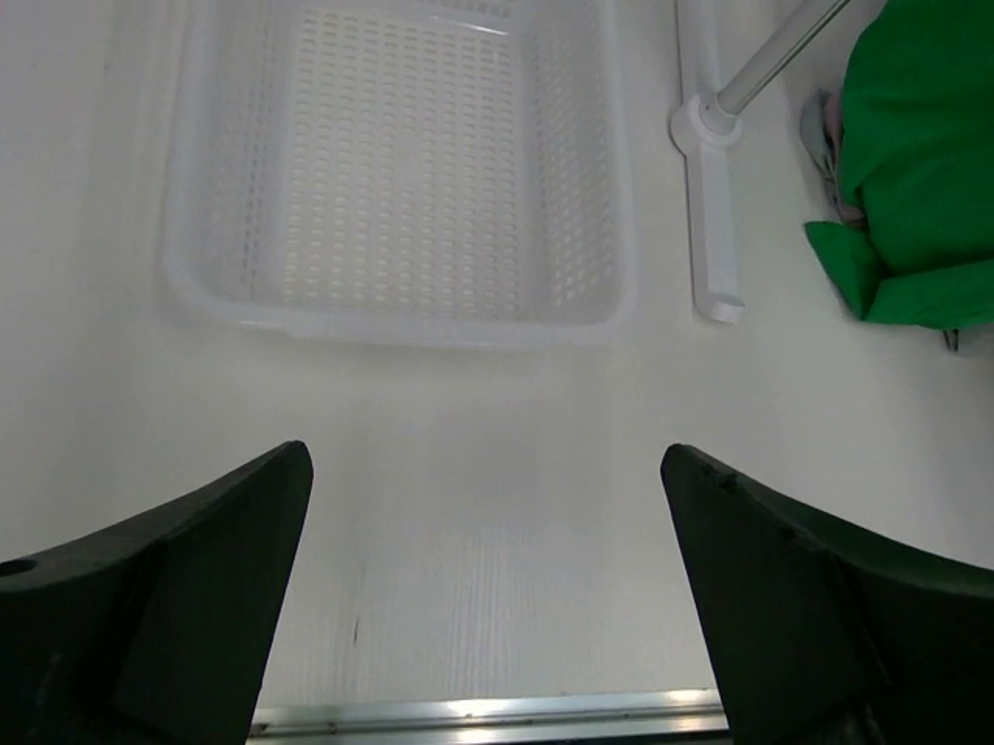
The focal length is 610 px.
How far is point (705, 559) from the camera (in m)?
0.12
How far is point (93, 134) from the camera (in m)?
0.41
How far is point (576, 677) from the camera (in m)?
0.40
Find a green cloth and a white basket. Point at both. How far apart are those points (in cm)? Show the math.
Green cloth: at (917, 162), depth ≈ 49.4 cm
White basket: at (398, 171), depth ≈ 45.5 cm
Gap across the image ≈ 42.1 cm
Depth gap = 49.4 − 45.5 = 3.9 cm
Total distance = √(gap across the image² + depth gap²) = √(42.1² + 3.9²) = 42.3 cm
